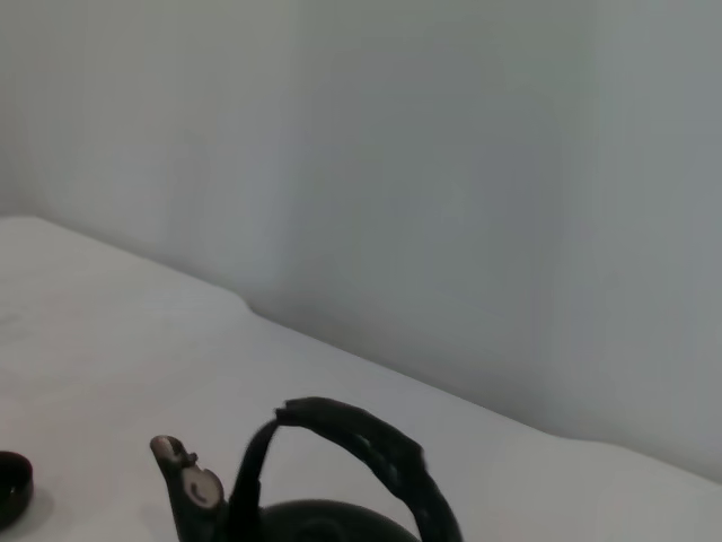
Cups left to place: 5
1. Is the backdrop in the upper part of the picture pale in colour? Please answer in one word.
Yes
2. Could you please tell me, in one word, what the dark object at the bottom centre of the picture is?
Teapot
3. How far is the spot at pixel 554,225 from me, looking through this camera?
524 mm.
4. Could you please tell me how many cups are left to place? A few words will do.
5 cups
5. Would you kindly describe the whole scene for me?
A dark teapot with an arched handle and a spout is partly visible at the bottom of the view, on a white surface. A small dark round vessel is cut off at the left edge. Behind them is a plain, pale grey backdrop.
